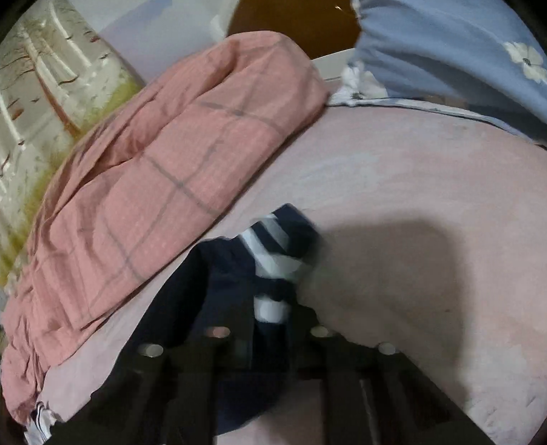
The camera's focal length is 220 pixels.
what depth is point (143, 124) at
It's 30.7 centimeters away.
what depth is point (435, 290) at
It's 8.0 centimeters away.
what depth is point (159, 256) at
It's 21.3 centimeters away.
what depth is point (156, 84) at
It's 30.5 centimeters away.
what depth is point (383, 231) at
It's 11.7 centimeters away.
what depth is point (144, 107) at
It's 30.3 centimeters away.
